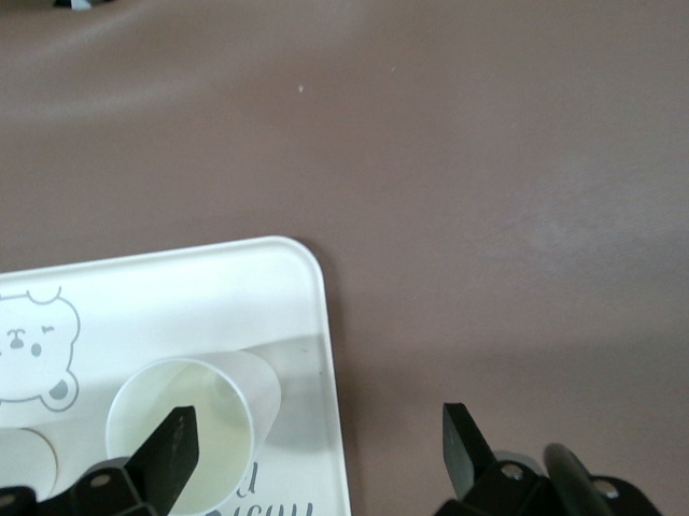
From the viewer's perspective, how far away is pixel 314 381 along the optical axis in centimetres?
27.6

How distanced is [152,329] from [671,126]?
369mm

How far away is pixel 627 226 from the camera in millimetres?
260

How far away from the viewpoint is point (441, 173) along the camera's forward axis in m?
0.276

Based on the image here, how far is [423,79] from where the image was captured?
28.1cm

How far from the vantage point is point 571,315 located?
0.856ft

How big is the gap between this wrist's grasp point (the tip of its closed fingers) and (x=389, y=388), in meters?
0.118

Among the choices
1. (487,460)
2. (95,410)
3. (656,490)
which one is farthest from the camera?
(95,410)

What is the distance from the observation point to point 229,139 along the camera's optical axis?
29.5 centimetres

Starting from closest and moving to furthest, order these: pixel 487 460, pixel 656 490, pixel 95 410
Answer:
pixel 487 460 < pixel 656 490 < pixel 95 410

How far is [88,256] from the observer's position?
305 mm

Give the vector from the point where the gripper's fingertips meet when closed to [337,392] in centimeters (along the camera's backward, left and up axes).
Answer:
(-11.3, -0.4, -2.9)

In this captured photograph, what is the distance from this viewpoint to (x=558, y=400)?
0.259 meters

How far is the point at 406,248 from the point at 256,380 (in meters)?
0.126

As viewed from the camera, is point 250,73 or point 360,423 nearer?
point 360,423

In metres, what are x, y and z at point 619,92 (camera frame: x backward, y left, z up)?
(-0.264, -0.175, 0.107)

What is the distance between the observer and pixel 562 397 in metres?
0.259

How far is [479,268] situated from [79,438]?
12.06 inches

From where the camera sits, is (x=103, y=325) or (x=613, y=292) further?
(x=103, y=325)

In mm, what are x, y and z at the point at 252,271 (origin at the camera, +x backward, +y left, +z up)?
(-285, 65, -8)

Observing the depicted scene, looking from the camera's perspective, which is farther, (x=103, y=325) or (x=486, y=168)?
(x=103, y=325)

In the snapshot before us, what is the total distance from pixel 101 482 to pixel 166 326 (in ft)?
0.662

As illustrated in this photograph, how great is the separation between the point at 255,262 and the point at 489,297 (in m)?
0.156

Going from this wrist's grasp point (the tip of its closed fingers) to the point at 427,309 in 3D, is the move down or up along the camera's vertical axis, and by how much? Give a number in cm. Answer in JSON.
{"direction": "up", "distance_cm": 2.7}

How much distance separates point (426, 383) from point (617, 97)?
221 mm

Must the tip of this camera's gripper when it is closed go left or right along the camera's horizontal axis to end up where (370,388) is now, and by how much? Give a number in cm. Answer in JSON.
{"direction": "right", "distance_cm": 2.6}

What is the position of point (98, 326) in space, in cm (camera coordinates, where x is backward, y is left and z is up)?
(-29.9, 18.0, -4.8)
